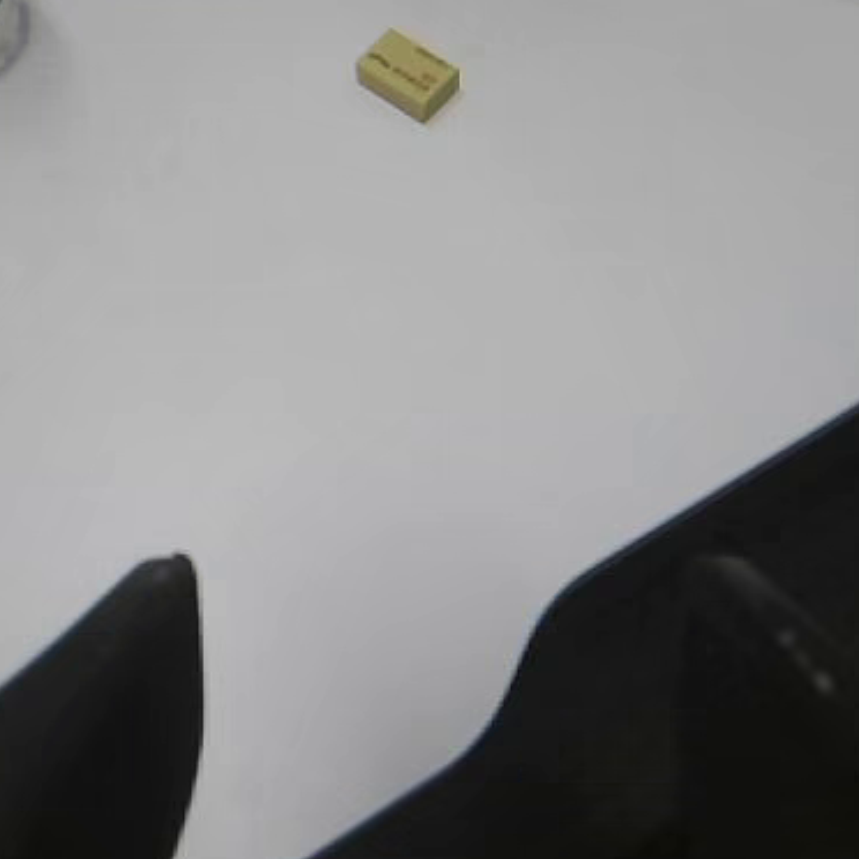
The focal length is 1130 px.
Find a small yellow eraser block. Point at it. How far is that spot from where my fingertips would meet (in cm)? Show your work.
Where the fingertips would meet: pixel (437, 671), depth: about 12.0 cm
Small yellow eraser block: pixel (398, 70), depth: about 40.1 cm
Ahead = object depth - fingertip depth = 40.1 - 12.0 = 28.1 cm
Right of the fingertips: about -0.7 cm
Down from the fingertips: about -12.9 cm
Total distance = sqrt(ahead^2 + right^2 + down^2) = sqrt(28.1^2 + (-0.7)^2 + (-12.9)^2) = 30.9 cm
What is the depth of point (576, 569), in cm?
32.9
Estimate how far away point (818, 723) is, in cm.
8.5
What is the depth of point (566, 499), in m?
0.339
